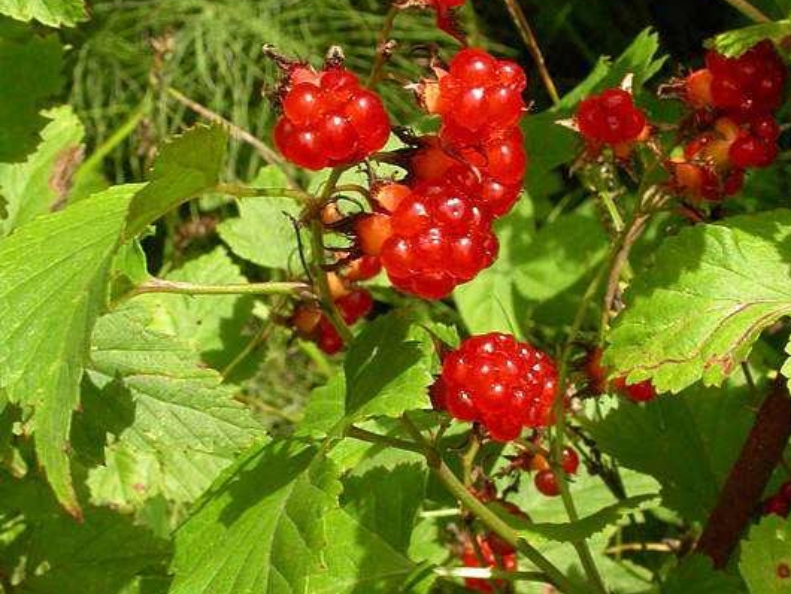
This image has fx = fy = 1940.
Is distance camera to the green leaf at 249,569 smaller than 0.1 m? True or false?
False.
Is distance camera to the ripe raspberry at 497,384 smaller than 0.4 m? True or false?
True.
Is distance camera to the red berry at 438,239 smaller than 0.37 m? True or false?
True.
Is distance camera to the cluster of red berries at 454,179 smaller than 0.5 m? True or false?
True.
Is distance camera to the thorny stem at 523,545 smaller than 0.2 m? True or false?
False.
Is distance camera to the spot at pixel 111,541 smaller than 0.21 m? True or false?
False.
